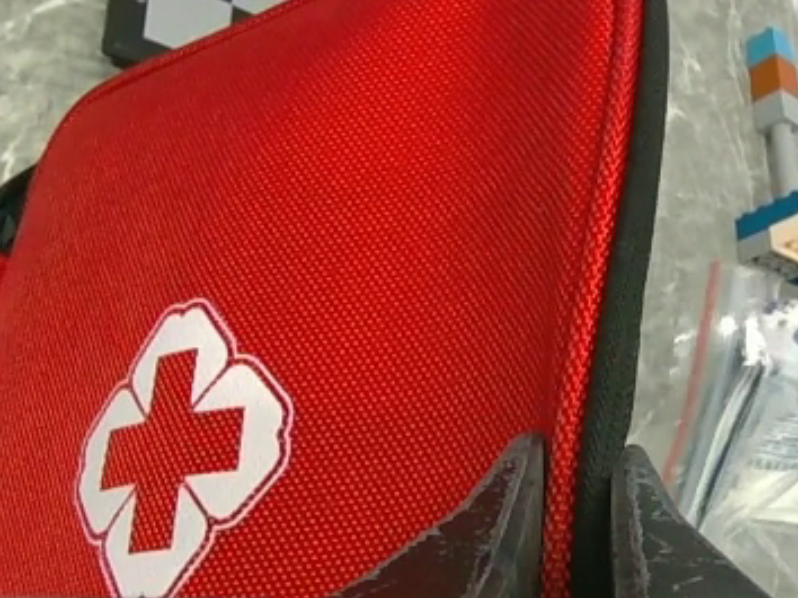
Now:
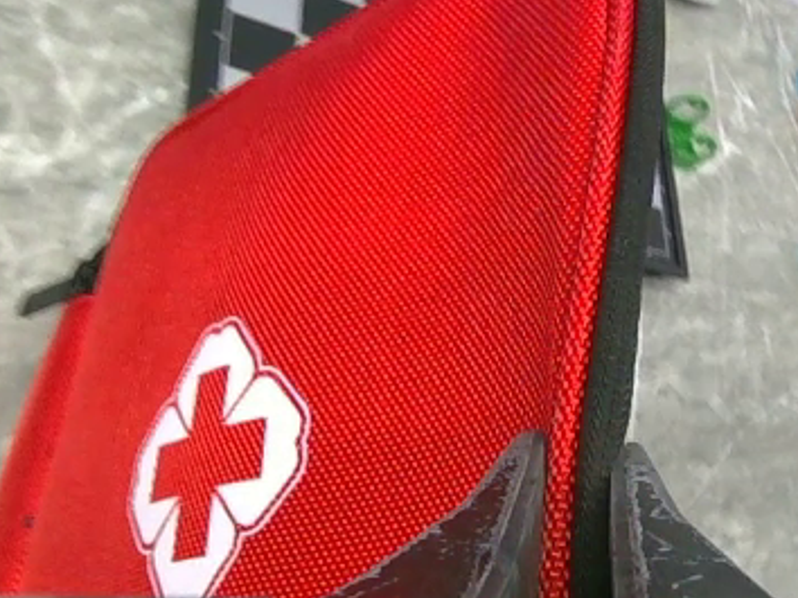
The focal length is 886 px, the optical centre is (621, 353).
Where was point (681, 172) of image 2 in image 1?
hidden
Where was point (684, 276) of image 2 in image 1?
hidden
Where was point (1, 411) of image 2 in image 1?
out of view
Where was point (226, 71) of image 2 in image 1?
out of view
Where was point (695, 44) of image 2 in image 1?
out of view
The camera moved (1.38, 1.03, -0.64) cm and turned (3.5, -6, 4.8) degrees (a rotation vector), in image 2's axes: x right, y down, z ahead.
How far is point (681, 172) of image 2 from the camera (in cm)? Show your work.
In image 1: hidden, so can't triangulate
Depth by eye ≈ 66.8 cm
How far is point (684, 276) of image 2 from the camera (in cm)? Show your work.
In image 1: hidden, so can't triangulate
Depth by eye ≈ 59.5 cm
